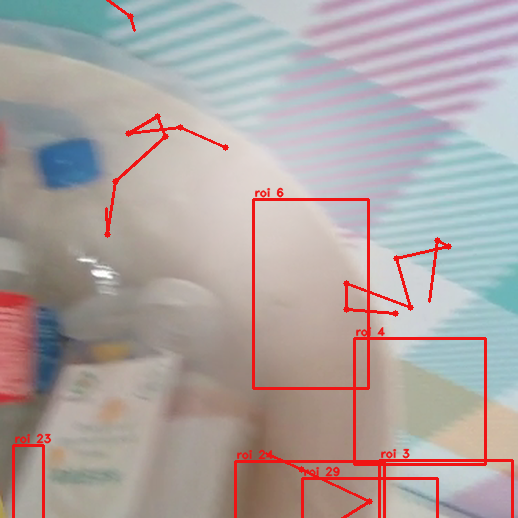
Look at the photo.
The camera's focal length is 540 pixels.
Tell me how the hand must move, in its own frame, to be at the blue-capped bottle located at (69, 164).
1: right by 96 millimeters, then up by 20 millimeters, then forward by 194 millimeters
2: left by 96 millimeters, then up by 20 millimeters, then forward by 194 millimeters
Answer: 2
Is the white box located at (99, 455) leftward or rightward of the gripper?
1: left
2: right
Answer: 1
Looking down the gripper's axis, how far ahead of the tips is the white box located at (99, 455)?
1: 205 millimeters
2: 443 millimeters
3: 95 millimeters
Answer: 3
